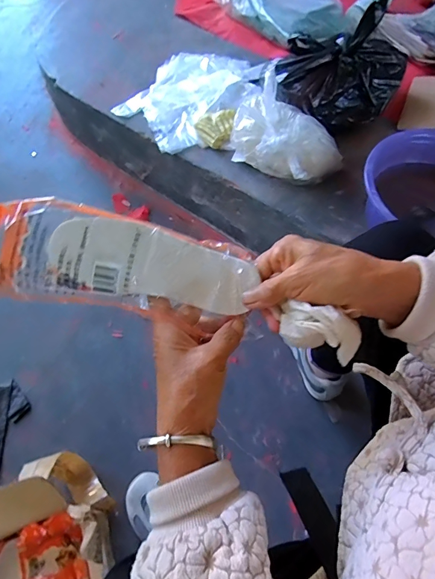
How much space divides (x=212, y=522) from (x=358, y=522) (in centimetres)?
11.9

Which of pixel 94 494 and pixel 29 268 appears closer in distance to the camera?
pixel 29 268

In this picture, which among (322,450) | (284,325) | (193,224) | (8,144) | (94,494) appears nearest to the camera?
(284,325)

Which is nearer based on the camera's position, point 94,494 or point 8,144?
point 94,494

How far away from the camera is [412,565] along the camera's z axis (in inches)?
7.95

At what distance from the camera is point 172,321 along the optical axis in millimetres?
315

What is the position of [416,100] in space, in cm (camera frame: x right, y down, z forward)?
(48.1, -45.7, 91.6)

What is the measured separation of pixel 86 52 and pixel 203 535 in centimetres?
114.7

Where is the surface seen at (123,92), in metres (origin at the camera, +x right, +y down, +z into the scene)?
(-0.229, -0.483, 0.926)

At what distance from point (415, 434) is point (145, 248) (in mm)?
254

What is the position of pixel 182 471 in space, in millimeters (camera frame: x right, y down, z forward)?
(-24, 128, 265)

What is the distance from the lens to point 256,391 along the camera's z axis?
2.478 ft

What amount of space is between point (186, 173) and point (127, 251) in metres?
0.597

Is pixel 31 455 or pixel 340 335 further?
pixel 31 455

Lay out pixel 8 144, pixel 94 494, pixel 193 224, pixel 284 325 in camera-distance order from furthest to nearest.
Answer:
pixel 8 144 > pixel 193 224 > pixel 94 494 > pixel 284 325

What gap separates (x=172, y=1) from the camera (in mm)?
1102

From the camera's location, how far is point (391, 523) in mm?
228

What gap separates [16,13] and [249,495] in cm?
177.8

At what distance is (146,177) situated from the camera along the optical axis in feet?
3.211

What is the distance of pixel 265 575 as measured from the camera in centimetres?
22.7

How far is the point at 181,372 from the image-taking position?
11.30 inches

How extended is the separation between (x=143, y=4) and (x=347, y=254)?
3.902 ft

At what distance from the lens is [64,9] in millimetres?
1082
